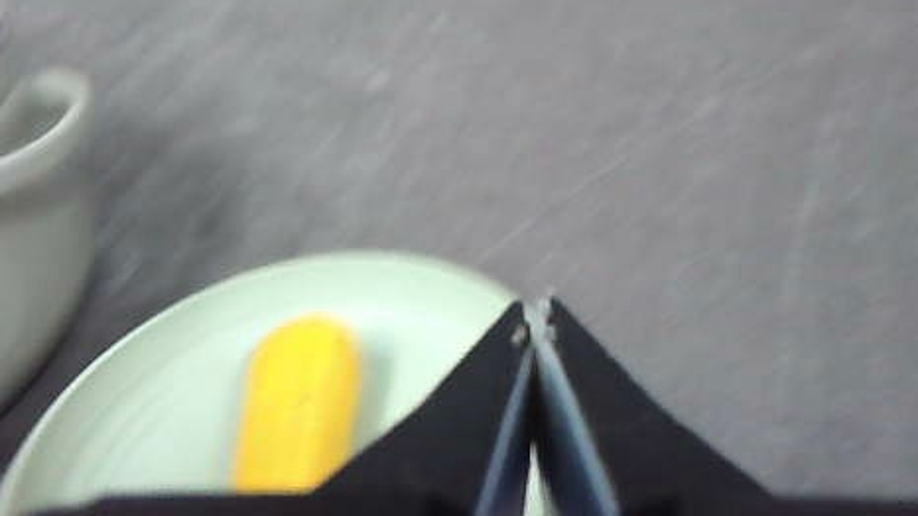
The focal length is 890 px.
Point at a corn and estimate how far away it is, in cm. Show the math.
Pixel: (298, 400)
Edges: (243, 397), (357, 411)
Size in the image = √((357 - 243)² + (411 - 397)²) = 115 px
Actual size ≈ 4.0 cm
Depth = focal length · actual size / size in the image = 890 · 4.0 / 115 = 31.0 cm
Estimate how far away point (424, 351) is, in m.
0.375
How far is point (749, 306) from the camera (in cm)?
40.1
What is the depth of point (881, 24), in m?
0.621
